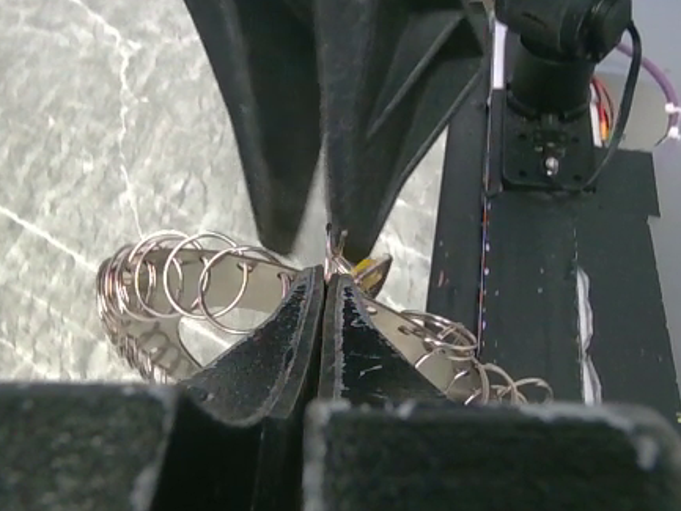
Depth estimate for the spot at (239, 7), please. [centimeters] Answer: 16.0
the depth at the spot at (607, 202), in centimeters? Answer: 44.5
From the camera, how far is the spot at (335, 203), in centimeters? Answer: 16.7
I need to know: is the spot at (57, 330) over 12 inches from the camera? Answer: Yes
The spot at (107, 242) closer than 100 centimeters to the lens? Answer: Yes
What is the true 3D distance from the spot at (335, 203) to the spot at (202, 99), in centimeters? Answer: 42.9
